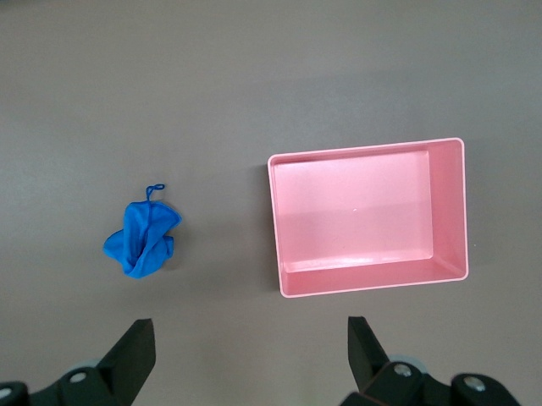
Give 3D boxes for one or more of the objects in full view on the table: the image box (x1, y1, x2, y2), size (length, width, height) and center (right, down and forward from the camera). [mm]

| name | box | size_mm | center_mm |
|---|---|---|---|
| blue cloth | [103, 184, 182, 278] | [160, 111, 77] | [-225, 55, 597] |
| pink plastic bin | [268, 139, 468, 297] | [323, 244, 79] | [168, 23, 592] |

